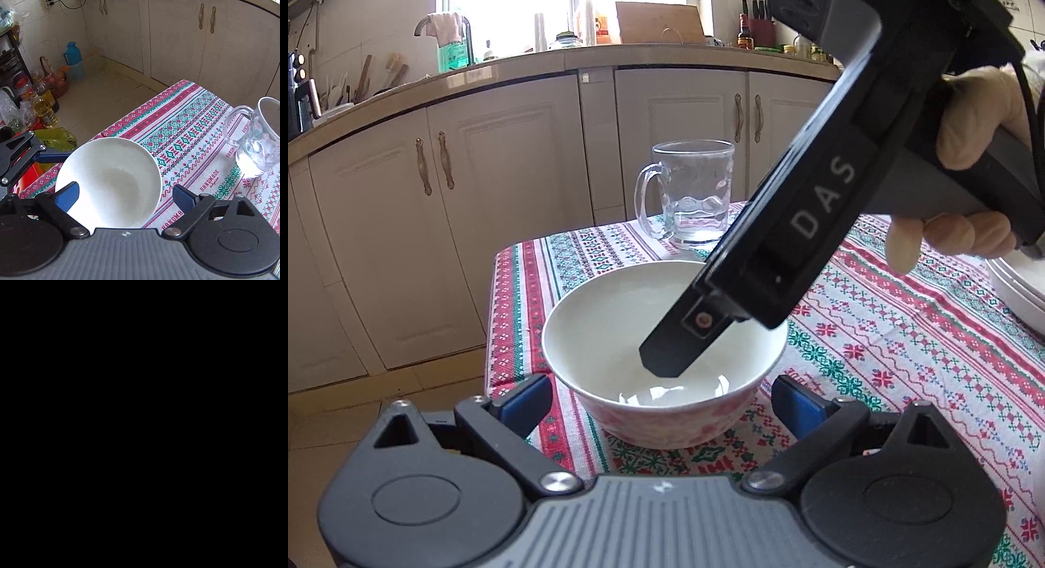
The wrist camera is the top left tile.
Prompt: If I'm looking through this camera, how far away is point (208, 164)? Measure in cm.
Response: 21.5 cm.

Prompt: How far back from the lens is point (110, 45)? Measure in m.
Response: 1.193 m.

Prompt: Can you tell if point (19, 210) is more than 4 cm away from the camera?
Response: Yes.

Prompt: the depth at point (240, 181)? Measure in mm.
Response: 195 mm.

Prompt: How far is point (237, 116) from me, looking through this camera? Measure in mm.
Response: 268 mm.

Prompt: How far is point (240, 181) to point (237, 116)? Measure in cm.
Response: 13.3 cm.

